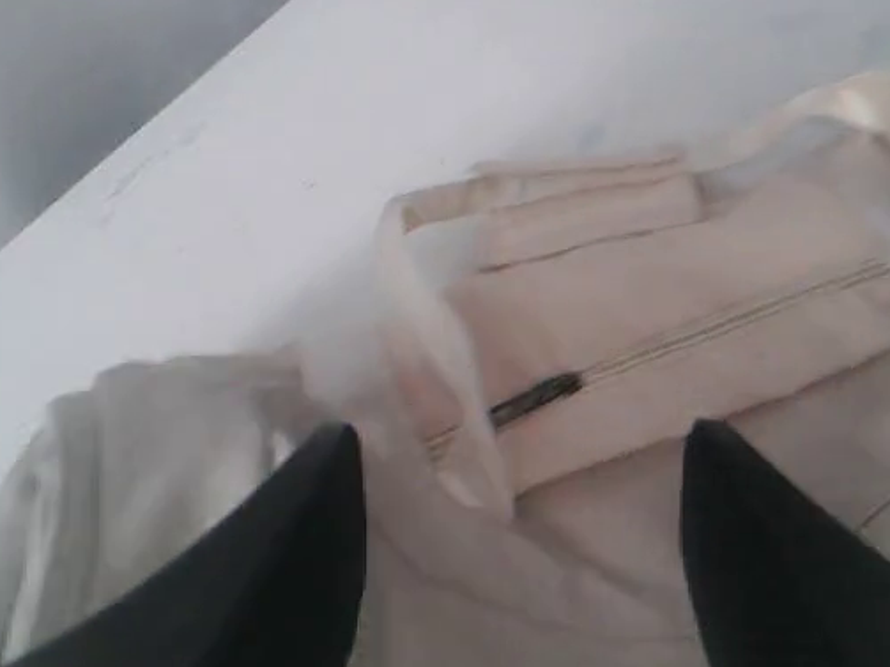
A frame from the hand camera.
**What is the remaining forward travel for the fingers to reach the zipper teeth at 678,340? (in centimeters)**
24.2 centimeters from the fingertips.

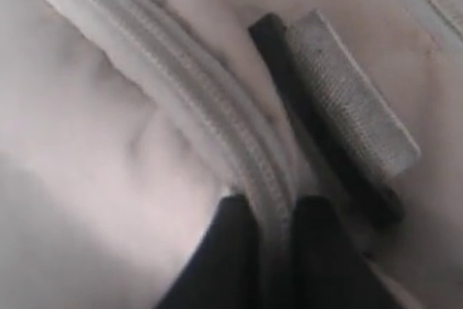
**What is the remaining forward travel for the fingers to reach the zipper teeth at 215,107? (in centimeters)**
1.2 centimeters from the fingertips.

